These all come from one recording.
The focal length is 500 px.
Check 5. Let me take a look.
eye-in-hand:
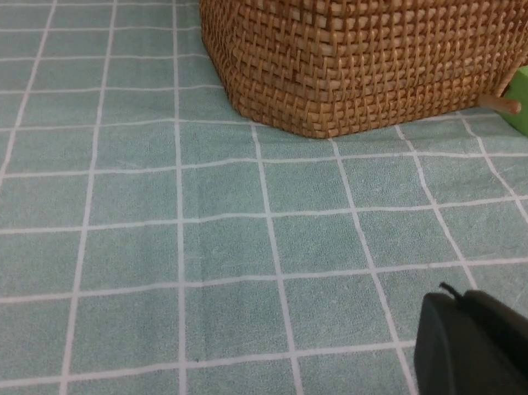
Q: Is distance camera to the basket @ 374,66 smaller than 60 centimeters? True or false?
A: True.
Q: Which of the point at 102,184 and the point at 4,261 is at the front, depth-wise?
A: The nearer one is the point at 4,261.
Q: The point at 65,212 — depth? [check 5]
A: Maybe 26.0 centimeters.
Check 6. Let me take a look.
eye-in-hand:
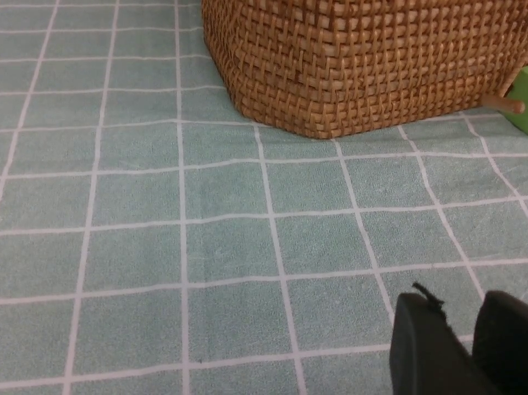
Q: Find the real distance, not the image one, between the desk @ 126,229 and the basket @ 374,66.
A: I get 16.4 centimeters.
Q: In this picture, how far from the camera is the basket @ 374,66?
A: Roughly 28.3 centimeters from the viewpoint.
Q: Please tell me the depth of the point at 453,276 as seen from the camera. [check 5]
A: About 24.8 centimeters from the camera.
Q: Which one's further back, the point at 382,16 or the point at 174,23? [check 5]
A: The point at 174,23 is farther.
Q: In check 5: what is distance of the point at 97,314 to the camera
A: Close to 22.2 centimeters.
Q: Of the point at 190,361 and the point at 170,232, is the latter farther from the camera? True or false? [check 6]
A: True.
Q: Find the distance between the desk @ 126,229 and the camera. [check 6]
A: It's 25.5 centimeters away.
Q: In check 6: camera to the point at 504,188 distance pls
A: It's roughly 29.1 centimeters from the lens.
